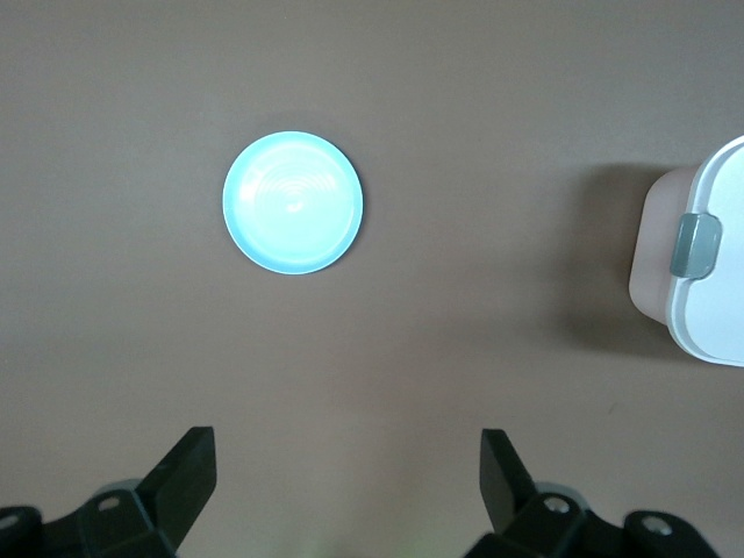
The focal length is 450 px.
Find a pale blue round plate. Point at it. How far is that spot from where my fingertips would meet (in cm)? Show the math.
Where the fingertips would meet: pixel (347, 454), depth ≈ 16.4 cm
Pale blue round plate: pixel (293, 188), depth ≈ 59.7 cm
Ahead = object depth − fingertip depth = 59.7 − 16.4 = 43.3 cm
Right of the fingertips ≈ -9.8 cm
Down from the fingertips ≈ -18.8 cm
Total distance = √(ahead² + right² + down²) = √(43.3² + (-9.8)² + (-18.8)²) = 48.2 cm
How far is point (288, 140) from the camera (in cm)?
58.4
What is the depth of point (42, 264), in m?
0.631
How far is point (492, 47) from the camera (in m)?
0.571
